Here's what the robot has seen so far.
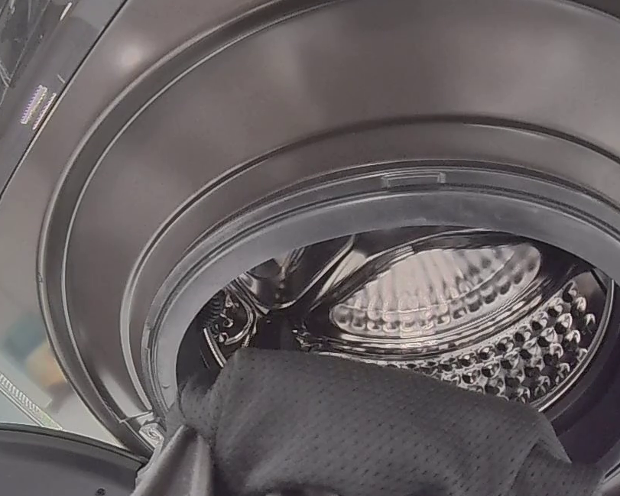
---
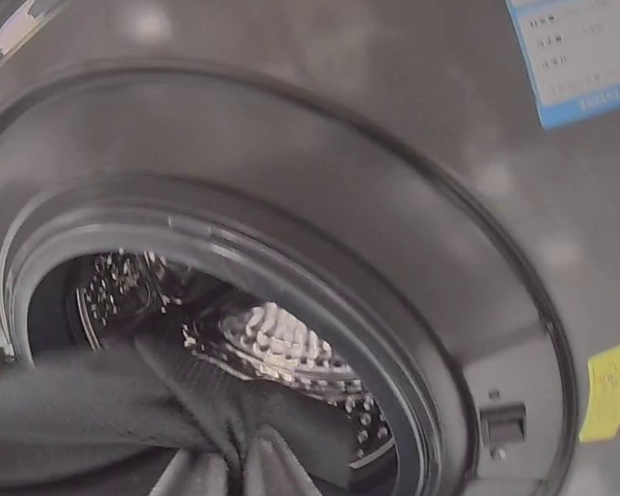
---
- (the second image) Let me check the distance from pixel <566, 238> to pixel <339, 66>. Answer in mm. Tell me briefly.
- Looks like 100 millimetres.
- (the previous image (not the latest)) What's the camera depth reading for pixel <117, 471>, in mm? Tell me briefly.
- Looks like 259 millimetres.
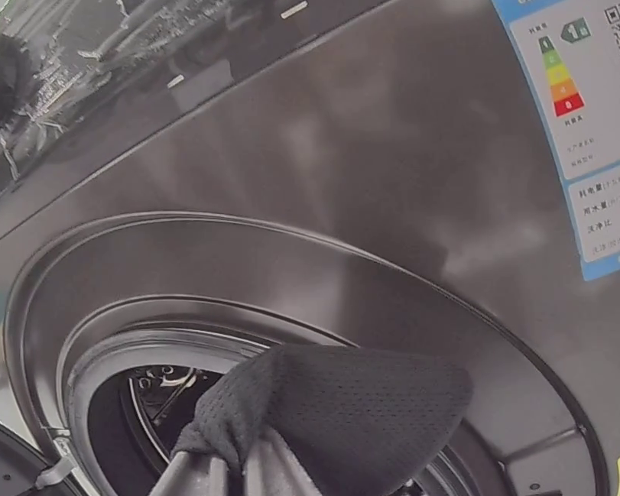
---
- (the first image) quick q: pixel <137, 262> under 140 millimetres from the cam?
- no
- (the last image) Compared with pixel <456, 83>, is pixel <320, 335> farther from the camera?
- yes
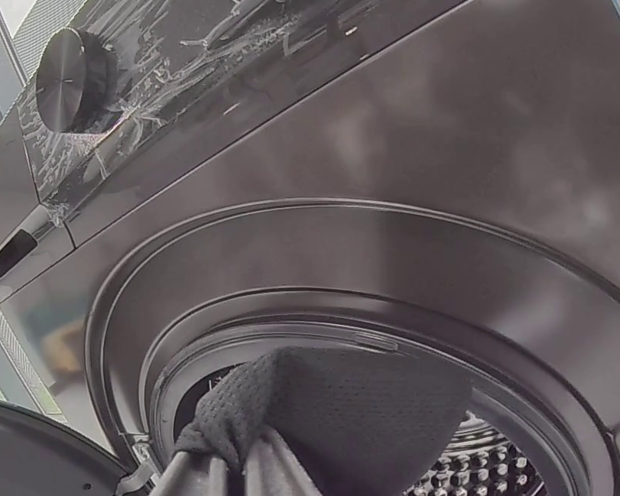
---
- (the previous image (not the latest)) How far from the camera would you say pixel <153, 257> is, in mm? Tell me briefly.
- Looks like 192 millimetres.
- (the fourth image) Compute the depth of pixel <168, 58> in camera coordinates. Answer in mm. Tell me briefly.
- About 159 millimetres.
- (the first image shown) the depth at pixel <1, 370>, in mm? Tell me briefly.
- It's roughly 288 millimetres from the lens.
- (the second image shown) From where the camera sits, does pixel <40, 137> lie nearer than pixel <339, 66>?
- no
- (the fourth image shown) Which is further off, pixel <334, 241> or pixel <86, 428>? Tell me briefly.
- Pixel <86, 428> lies farther out.
